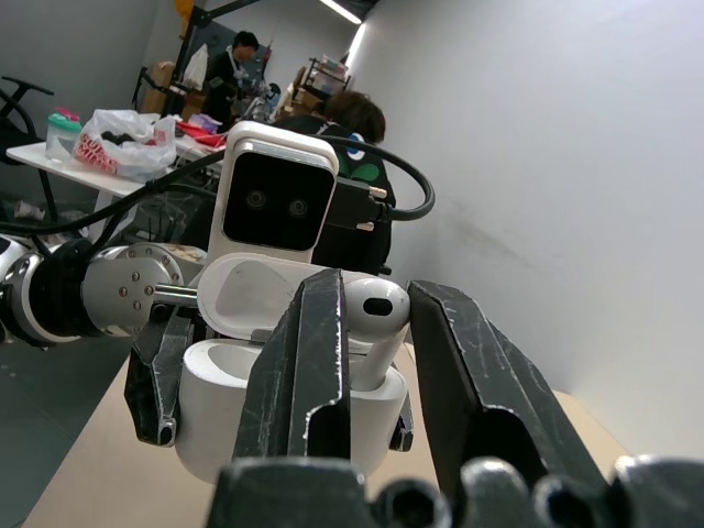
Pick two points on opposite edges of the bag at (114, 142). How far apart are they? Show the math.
Real size ≈ 29.6 cm
Opposite edges: (79, 137), (176, 152)
Size in pixels = √((176 − 79)² + (152 − 137)²) = 98 px
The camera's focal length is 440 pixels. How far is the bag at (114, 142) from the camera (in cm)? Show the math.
Depth = focal length × real size / size in pixels = 440 × 29.6 / 98 = 132.9 cm
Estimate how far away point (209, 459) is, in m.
0.111
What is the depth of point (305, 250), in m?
0.184
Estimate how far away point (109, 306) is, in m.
0.265
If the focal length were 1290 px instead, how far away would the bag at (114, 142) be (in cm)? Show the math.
Depth = focal length × real size / size in pixels = 1290 × 29.6 / 98 = 389.6 cm
